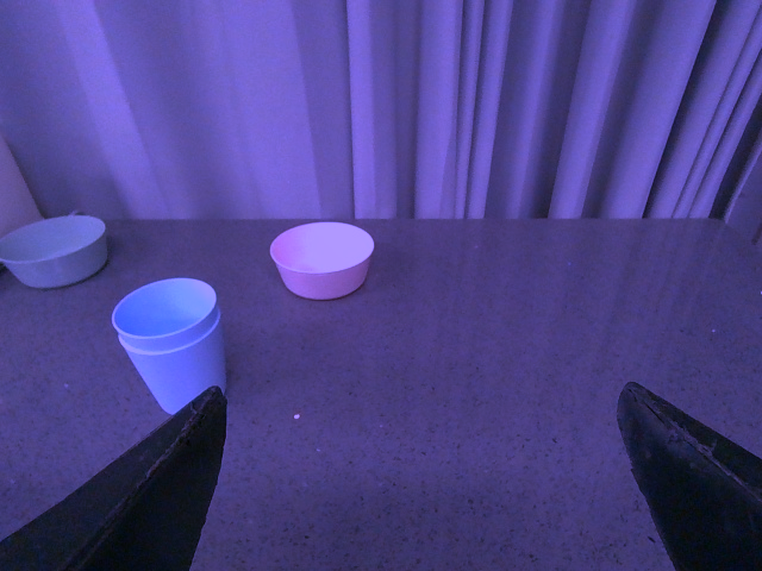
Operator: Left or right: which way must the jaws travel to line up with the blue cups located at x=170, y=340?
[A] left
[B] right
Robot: A
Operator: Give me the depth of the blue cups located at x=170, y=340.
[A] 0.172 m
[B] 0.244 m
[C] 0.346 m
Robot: C
